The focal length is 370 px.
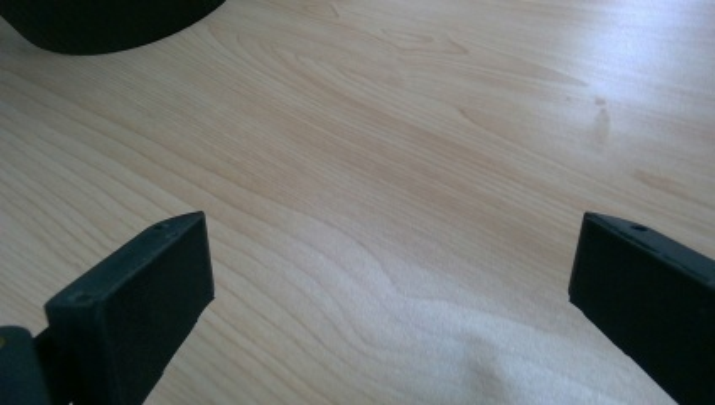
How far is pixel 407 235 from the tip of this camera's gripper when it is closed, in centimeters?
6.0

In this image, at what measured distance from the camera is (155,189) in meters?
0.20

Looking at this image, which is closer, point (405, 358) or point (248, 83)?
point (405, 358)

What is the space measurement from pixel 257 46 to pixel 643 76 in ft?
0.79

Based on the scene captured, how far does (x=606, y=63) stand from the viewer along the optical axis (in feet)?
0.71

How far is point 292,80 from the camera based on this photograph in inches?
9.20

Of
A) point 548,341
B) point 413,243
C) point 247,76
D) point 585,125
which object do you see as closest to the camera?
point 548,341

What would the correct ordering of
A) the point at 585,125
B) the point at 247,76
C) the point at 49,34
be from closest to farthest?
the point at 585,125, the point at 247,76, the point at 49,34

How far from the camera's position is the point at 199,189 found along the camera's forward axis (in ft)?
0.64

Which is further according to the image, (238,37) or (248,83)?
(238,37)

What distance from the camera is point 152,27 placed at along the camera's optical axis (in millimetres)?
264

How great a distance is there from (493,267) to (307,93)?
0.15 m

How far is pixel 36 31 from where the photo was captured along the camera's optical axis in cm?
26.2

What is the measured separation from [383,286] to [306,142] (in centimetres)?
9.3

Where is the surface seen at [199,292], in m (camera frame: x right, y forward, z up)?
(-0.034, 0.080, -0.020)

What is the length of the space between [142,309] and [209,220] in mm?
128

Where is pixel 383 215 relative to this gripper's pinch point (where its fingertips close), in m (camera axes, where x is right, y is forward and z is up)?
(0.004, 0.064, 0.000)

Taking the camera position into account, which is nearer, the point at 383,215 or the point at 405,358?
the point at 405,358

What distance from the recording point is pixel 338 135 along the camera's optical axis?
20.6 cm

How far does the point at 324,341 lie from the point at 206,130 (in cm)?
14.2

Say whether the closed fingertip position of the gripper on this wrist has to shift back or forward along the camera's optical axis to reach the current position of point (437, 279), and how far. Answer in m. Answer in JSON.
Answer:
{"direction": "forward", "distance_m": 0.046}

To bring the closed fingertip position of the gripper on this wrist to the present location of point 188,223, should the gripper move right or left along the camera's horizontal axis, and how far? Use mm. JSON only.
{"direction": "left", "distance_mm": 44}

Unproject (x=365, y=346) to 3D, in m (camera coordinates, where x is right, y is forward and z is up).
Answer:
(0.003, 0.146, -0.058)

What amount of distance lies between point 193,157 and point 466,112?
15.6cm

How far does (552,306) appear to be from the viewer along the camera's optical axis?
14.8 cm

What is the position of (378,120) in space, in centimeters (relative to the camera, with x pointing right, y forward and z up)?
(1.2, 20.9, 4.6)

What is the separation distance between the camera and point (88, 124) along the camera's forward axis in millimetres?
230
